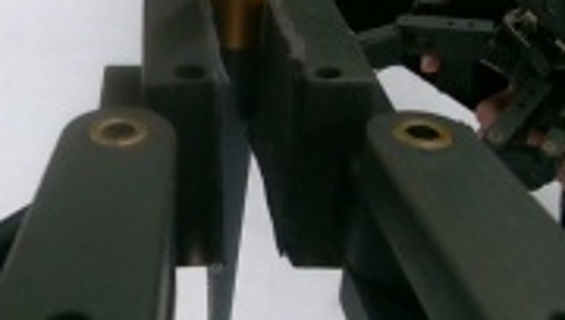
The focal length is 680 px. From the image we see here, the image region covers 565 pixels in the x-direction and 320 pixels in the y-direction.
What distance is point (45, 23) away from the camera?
36.1 centimetres

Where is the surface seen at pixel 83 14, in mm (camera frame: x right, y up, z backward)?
(-119, 87, -388)

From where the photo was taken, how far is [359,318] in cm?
8.6

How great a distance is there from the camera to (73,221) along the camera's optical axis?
62mm

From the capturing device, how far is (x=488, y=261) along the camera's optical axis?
0.062 m

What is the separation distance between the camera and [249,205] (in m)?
0.346

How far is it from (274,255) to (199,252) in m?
0.241

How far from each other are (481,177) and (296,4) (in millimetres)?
41

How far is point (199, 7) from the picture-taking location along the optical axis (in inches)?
3.91

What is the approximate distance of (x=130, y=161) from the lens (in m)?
0.071

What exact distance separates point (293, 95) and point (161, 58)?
0.018 metres

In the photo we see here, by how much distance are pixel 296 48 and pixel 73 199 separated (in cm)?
3.7

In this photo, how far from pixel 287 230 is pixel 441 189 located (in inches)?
1.07

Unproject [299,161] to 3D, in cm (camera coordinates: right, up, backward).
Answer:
(0.2, 0.0, -8.7)

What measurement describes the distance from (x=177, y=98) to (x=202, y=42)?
0.012m

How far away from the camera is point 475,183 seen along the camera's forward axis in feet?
0.238

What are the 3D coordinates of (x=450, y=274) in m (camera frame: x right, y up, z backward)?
(0.014, -0.010, -0.062)

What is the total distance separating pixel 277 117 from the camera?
0.305 feet
